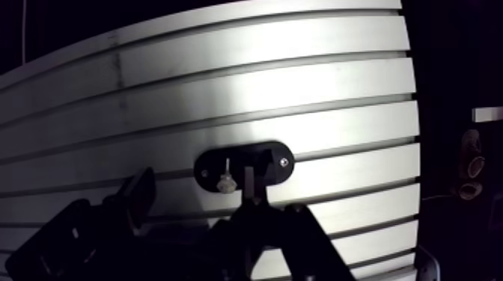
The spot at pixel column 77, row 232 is 19.0 cm above the work surface.
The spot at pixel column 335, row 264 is 21.1 cm above the work surface.
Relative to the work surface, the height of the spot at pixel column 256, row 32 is 0.0 cm.
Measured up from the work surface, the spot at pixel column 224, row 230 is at 19.2 cm.
